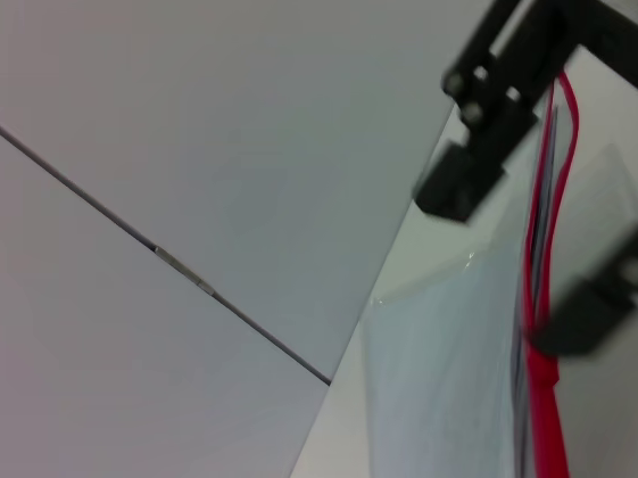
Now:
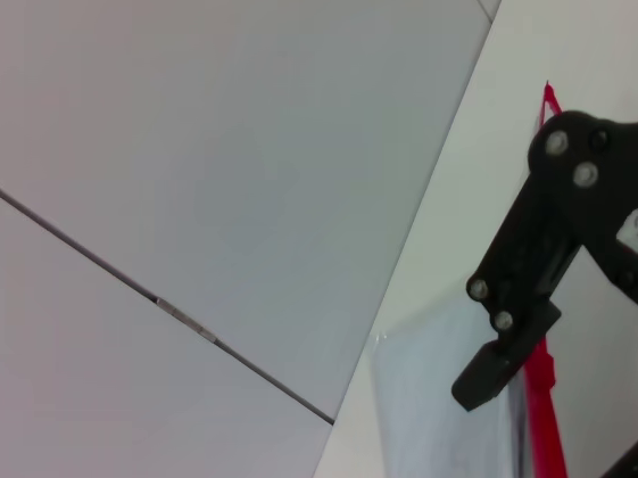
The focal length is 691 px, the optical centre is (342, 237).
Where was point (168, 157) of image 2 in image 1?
[171, 103]
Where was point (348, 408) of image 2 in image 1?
[345, 369]
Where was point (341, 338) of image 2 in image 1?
[340, 300]
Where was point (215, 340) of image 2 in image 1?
[213, 293]
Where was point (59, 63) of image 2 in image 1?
out of view
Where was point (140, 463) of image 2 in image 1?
[133, 412]
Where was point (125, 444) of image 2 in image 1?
[119, 392]
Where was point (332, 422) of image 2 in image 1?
[329, 383]
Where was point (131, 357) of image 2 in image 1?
[127, 305]
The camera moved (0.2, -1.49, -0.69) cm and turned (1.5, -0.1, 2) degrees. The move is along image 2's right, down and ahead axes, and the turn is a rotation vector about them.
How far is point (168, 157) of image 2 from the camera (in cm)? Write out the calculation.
In image 1: (171, 103)
Lens distortion: small
Without the rotation = (171, 103) rotated by (-1.5, 0.1, -2) degrees = (169, 128)
Disparity in y = 128 − 157 = -29 px
Pixels from centre = 128 − 237 = -109 px
Depth = (focal length × move down − pixels from centre × move ahead) ÷ disparity = (691 × (-1.49) − (-109) × (-0.69)) ÷ (-29) = (-1029.59 − 75.21) ÷ (-29) = -1104.8 ÷ (-29) = 38.1 cm
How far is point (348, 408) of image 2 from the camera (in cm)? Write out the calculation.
In image 1: (345, 369)
Lens distortion: small
Without the rotation = (345, 369) rotated by (-1.5, 0.1, -2) degrees = (351, 388)
Disparity in y = 388 − 408 = -20 px
Pixels from centre = 388 − 237 = 151 px
Depth = (focal length × move down − pixels from centre × move ahead) ÷ disparity = (691 × (-1.49) − 151 × (-0.69)) ÷ (-20) = (-1029.59 − (-104.19)) ÷ (-20) = -925.4 ÷ (-20) = 46.3 cm
